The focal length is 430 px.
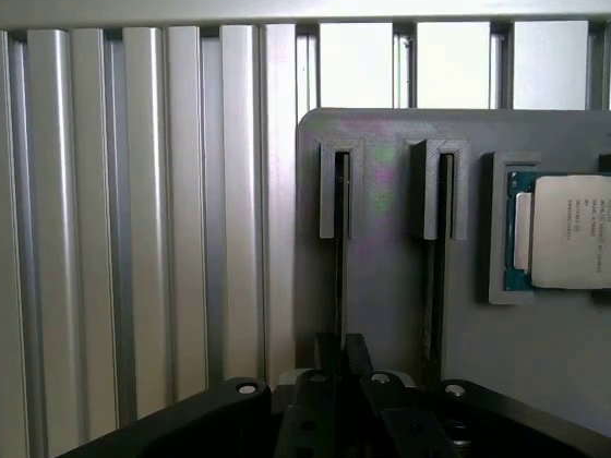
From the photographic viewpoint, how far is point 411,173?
0.542 ft

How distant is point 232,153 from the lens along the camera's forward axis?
6.96 inches

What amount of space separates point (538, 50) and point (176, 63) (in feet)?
0.486

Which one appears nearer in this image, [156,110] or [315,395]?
[315,395]

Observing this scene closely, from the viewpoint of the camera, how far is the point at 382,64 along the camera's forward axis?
0.173 m

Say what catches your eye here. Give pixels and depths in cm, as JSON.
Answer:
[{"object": "ram", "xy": [339, 241], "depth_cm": 16.2}, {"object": "processor", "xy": [575, 230], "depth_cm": 15.5}, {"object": "grey holder", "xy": [383, 285], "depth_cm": 17.1}]

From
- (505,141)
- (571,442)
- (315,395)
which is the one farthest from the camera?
(505,141)

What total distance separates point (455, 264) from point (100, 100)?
159 millimetres

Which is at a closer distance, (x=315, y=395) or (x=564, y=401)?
(x=315, y=395)

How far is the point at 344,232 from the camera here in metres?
0.154

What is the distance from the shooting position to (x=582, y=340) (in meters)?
0.172

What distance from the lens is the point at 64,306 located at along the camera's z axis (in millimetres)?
181

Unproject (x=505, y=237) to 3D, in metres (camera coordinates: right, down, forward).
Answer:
(0.075, 0.003, 0.159)

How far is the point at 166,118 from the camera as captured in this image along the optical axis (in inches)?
7.02

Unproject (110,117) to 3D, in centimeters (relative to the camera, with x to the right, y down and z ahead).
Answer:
(-8.2, -4.7, 17.8)

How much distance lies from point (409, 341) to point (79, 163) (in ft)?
0.508

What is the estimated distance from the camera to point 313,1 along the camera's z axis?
0.566ft

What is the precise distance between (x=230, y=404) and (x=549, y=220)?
12.8 centimetres
